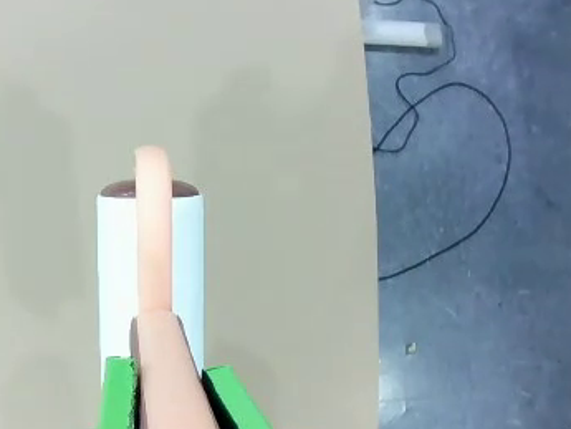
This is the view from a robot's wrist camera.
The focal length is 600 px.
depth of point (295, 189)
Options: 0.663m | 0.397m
0.397m
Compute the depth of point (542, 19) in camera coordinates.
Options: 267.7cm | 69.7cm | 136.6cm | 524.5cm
136.6cm
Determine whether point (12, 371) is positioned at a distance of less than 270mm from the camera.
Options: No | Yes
No
